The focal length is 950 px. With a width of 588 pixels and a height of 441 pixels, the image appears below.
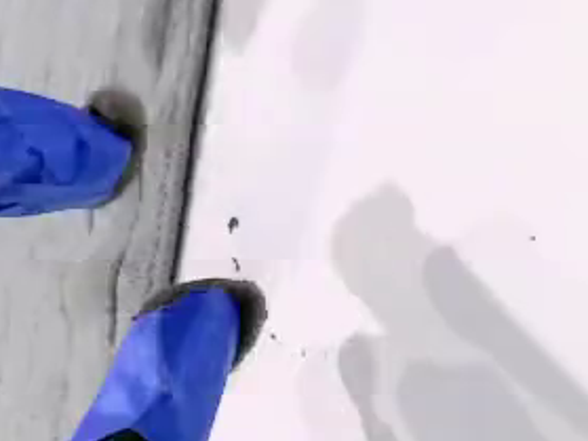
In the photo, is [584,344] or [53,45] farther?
[53,45]

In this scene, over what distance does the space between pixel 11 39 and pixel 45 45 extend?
1.42 inches

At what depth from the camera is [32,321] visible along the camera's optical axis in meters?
0.272

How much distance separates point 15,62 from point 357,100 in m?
0.188

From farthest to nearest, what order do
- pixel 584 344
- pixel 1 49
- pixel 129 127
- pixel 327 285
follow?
pixel 1 49 → pixel 129 127 → pixel 327 285 → pixel 584 344

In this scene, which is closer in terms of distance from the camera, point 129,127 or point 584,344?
point 584,344

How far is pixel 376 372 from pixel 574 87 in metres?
0.054

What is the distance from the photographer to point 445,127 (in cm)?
14.6

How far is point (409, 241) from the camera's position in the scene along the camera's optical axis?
149 mm

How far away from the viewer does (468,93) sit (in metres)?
0.143

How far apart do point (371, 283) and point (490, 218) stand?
0.087 feet

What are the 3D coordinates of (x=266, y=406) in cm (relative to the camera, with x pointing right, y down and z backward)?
(-0.5, 3.4, -17.4)

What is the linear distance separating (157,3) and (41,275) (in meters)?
0.089

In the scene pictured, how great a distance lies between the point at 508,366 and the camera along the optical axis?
13.0cm

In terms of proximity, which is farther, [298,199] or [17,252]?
[17,252]

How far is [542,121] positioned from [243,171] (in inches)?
2.95

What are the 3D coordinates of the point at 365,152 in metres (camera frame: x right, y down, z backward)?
(0.012, -0.011, -0.161)

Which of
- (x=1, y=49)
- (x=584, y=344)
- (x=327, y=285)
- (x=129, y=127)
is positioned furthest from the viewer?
(x=1, y=49)

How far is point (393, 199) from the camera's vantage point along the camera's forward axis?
0.505 feet

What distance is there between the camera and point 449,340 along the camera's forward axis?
0.139 metres

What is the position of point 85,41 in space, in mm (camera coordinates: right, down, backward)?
(-59, -50, -266)

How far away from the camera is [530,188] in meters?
0.131

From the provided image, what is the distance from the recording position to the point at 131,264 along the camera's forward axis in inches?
8.70
